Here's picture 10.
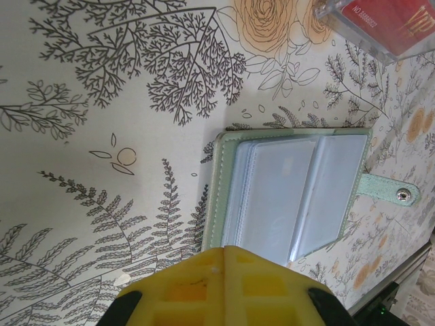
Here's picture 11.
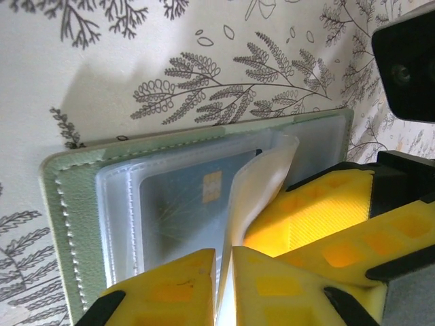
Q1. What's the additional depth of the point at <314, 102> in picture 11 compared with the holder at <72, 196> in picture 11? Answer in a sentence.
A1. The point at <314, 102> in picture 11 sits deeper in the scene than the holder at <72, 196> in picture 11, by 62 mm.

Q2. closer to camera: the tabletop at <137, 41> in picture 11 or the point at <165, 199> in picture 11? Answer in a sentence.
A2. Of the two, the tabletop at <137, 41> in picture 11 and the point at <165, 199> in picture 11, the one nearest the camera is the tabletop at <137, 41> in picture 11.

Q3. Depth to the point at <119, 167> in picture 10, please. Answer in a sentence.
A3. Measured from the camera, the point at <119, 167> in picture 10 is 101 mm away.

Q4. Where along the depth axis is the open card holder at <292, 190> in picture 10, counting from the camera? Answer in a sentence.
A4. The depth of the open card holder at <292, 190> in picture 10 is 160 mm.

